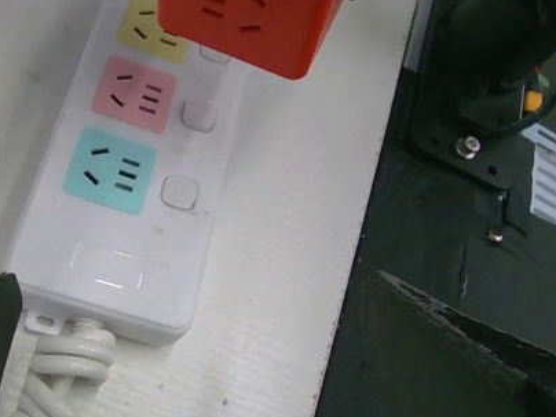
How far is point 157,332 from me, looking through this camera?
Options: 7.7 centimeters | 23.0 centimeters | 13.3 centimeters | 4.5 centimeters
23.0 centimeters
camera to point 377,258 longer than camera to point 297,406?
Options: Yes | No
Yes
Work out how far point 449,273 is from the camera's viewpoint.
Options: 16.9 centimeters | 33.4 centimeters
33.4 centimeters
